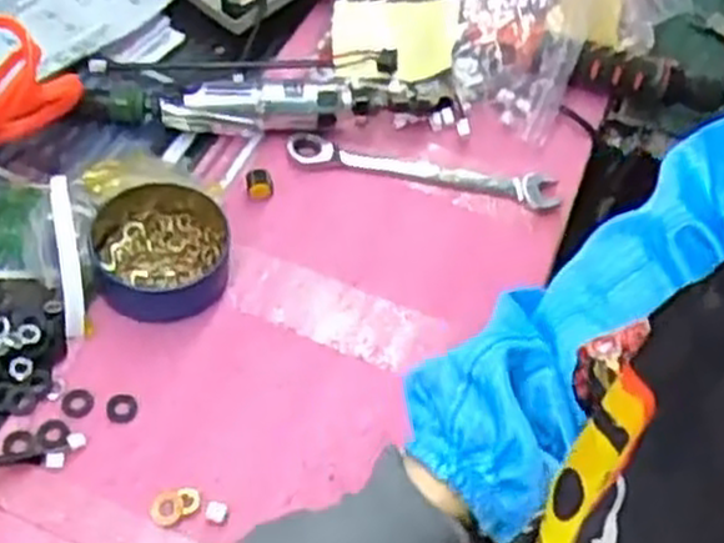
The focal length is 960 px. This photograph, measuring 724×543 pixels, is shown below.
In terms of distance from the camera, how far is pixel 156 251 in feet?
2.276

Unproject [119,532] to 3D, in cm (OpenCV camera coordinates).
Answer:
(-14.4, 15.5, 57.2)

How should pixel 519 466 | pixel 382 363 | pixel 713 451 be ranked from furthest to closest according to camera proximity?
pixel 382 363 → pixel 519 466 → pixel 713 451

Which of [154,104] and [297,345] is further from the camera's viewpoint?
[154,104]

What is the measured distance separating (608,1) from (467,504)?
566 mm

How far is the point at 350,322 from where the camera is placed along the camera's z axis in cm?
68.1

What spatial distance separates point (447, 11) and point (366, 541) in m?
0.568

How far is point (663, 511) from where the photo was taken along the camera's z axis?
0.897ft

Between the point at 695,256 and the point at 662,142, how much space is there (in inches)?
18.81

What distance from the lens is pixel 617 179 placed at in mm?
875

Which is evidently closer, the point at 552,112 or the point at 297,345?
the point at 297,345

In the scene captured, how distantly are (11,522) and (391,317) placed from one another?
282 millimetres

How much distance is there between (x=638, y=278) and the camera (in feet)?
1.406

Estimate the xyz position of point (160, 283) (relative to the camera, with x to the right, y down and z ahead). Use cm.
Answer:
(-14.3, 0.9, 67.5)

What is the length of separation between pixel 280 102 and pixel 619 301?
410 mm

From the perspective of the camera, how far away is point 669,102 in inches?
33.83

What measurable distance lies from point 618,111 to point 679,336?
0.587 m

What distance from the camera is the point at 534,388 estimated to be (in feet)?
1.362

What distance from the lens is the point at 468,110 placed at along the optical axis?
2.651 ft

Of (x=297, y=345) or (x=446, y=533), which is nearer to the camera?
(x=446, y=533)

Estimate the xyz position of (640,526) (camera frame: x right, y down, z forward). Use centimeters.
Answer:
(7.9, 7.3, 28.0)

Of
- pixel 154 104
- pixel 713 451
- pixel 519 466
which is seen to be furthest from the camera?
pixel 154 104

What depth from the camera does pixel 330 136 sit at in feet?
2.547
